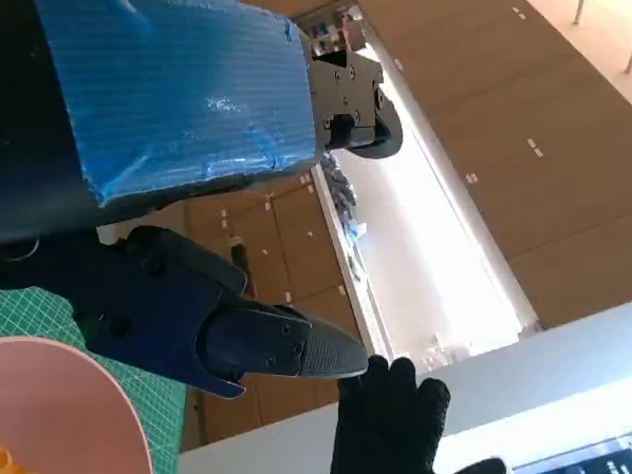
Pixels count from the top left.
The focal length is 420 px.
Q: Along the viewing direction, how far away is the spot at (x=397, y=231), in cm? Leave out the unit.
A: 233.3
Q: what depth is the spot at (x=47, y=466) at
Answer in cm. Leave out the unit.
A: 30.8
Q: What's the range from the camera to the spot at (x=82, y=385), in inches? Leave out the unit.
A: 12.0
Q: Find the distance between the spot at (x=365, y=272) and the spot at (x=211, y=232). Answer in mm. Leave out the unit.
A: 865
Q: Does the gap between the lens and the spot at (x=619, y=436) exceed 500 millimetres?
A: yes
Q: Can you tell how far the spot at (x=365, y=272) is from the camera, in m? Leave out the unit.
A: 2.240
